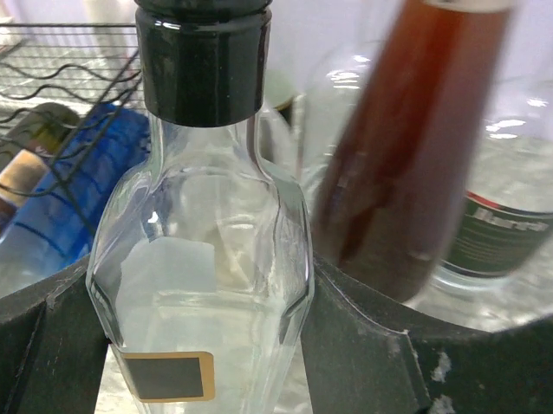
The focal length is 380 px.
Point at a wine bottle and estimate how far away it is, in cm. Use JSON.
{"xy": [388, 207], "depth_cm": 16.4}
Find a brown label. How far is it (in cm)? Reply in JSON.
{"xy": [169, 377], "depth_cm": 11.1}
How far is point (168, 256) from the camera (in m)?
0.096
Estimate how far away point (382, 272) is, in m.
0.186
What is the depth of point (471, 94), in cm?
12.8
